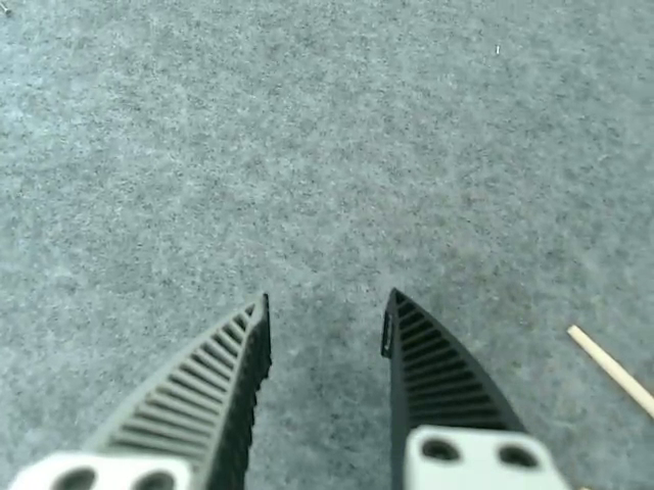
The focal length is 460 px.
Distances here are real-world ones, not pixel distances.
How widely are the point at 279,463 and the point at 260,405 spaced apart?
0.02m

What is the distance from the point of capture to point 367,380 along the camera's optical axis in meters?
0.18

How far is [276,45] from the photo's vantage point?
0.23 m

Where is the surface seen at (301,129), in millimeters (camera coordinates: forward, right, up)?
(217, -11, 55)

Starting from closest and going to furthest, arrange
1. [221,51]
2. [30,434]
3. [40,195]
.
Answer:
[30,434] < [40,195] < [221,51]

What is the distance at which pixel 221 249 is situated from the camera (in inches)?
7.51

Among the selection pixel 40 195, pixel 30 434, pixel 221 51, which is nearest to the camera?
pixel 30 434

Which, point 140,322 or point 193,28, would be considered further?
point 193,28

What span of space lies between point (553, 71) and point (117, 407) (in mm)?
260

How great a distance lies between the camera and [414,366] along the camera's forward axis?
10.7 centimetres

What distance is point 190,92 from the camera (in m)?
0.22

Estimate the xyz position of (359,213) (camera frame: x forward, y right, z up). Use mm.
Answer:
(204, 15, 14)

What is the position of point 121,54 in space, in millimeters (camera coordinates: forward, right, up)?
(220, -97, 91)

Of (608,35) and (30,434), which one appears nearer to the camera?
(30,434)

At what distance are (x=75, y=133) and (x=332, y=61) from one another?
0.410 feet

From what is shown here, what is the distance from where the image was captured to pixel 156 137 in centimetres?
20.6

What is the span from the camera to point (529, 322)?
0.640 feet

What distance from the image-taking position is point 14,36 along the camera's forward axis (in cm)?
21.7

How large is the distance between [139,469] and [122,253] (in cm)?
13.2

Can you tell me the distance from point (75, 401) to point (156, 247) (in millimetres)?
63

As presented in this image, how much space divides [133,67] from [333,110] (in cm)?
9.6

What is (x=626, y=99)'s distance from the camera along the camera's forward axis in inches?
9.63

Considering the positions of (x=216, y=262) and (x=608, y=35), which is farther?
(x=608, y=35)
